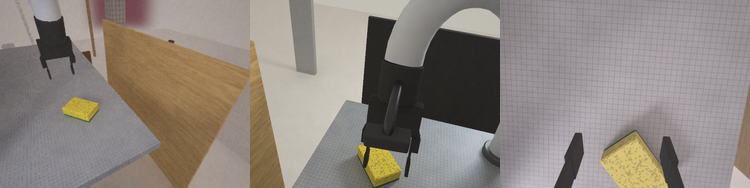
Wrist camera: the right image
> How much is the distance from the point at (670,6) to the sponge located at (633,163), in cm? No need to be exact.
Straight line: 25 cm.
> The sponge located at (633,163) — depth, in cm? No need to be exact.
It's 24 cm away.
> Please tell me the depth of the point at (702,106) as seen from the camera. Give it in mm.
Depth: 259 mm.
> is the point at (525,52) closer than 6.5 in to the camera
no
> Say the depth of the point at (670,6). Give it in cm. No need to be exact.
The depth is 24 cm.
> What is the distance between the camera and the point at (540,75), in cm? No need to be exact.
Its depth is about 26 cm.
